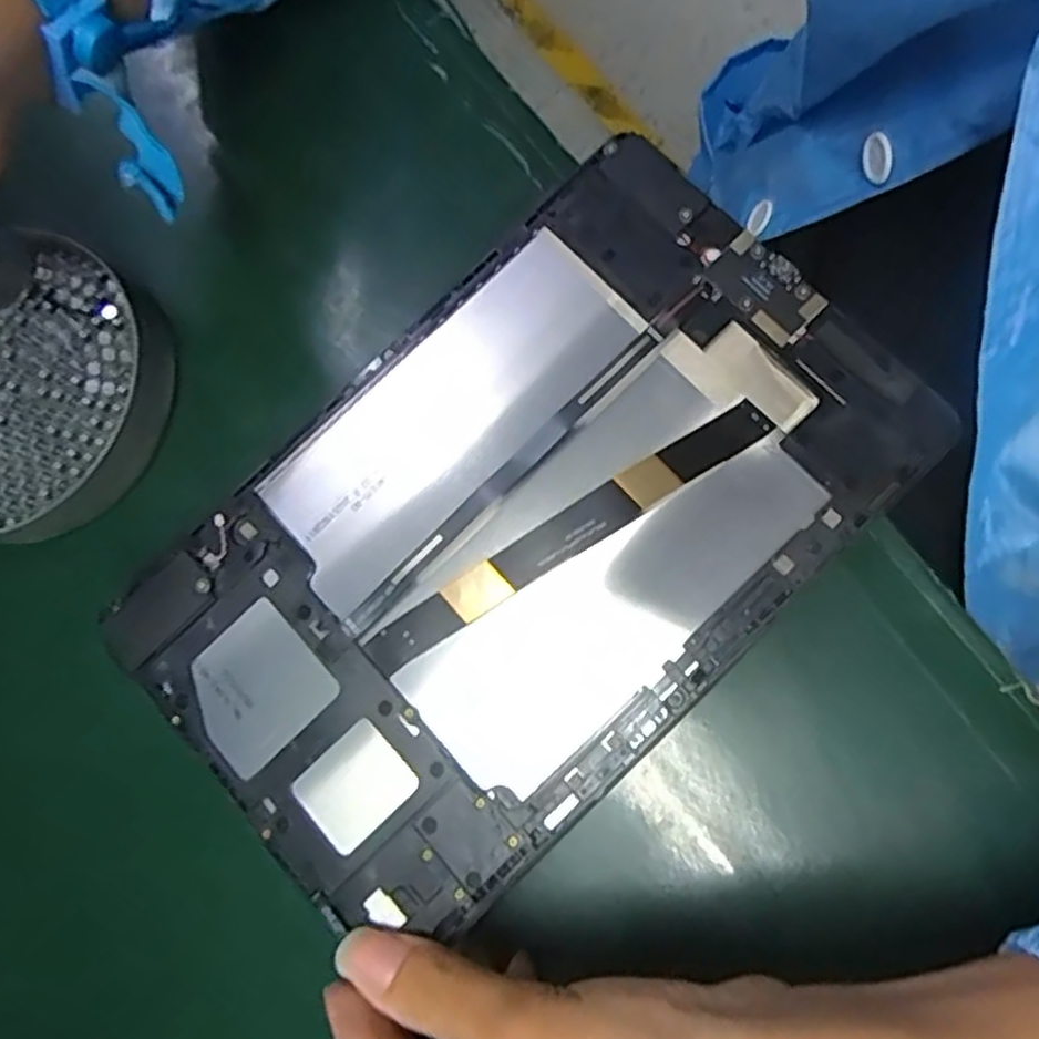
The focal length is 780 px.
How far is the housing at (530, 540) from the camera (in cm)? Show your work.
Edge pixels: (244, 809), (805, 277)
True span ≈ 24.3 cm
Apparent span = √((805 − 244)² + (809 − 277)²) = 773 px
Distance from the camera = focal length × true span / apparent span = 780 × 24.3 / 773 = 24.5 cm
